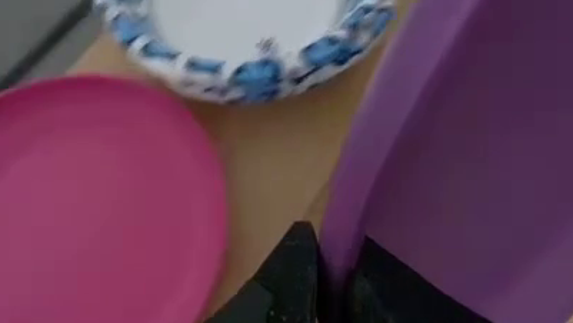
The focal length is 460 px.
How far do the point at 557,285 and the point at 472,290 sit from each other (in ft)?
0.18

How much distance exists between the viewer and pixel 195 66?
0.806 ft

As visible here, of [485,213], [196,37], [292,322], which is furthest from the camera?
[196,37]

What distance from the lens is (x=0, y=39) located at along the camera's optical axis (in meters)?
1.63

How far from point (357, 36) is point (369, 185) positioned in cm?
19.2

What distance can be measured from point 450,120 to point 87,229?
21.0cm

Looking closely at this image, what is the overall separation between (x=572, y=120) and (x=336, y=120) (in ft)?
0.52

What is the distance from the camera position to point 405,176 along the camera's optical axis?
10.8 cm

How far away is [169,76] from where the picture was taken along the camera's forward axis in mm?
250

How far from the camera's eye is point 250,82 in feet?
0.81

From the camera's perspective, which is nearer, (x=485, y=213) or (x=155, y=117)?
(x=485, y=213)

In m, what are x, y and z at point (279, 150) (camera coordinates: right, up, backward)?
(-0.004, 0.006, -0.284)

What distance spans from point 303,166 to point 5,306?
17.4 cm

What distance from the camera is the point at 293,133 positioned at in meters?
0.29

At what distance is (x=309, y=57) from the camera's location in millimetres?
248

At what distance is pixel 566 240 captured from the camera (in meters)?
0.18

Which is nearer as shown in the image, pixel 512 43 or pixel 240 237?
pixel 512 43

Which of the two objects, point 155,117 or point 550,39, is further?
point 155,117

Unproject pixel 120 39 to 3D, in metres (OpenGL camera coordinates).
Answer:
(-0.091, 0.067, -0.255)

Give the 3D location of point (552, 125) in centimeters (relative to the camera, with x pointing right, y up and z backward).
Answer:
(8.0, 1.1, -13.8)

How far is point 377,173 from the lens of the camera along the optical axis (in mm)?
79

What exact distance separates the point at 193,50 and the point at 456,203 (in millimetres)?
213

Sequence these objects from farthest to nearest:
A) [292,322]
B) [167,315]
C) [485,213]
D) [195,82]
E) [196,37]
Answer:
[196,37]
[195,82]
[167,315]
[485,213]
[292,322]
